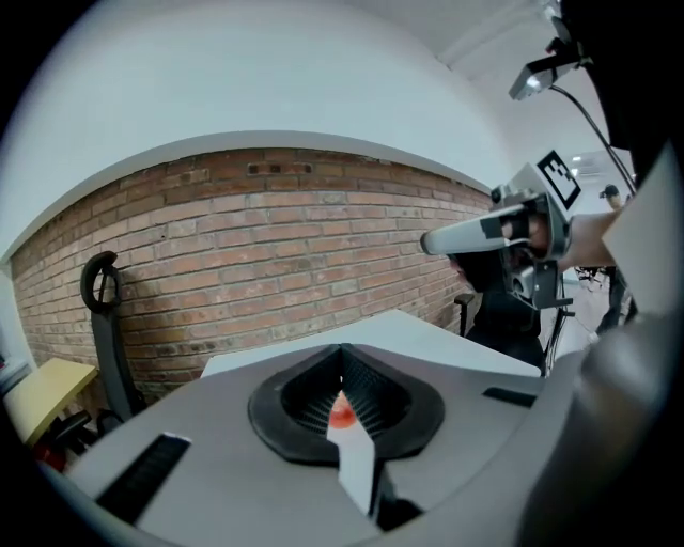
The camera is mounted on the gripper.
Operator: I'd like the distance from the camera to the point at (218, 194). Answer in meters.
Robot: The point at (218, 194) sits about 0.413 meters away.
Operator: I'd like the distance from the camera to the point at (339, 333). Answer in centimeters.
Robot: Looks like 57.7 centimeters.
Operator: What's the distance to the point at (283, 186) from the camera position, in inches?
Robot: Depth: 19.5 inches.
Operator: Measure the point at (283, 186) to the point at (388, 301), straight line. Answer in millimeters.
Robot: I get 632 millimeters.
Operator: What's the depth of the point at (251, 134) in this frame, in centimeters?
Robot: It's roughly 33.2 centimeters from the lens.
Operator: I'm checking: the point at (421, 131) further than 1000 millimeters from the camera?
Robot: No.
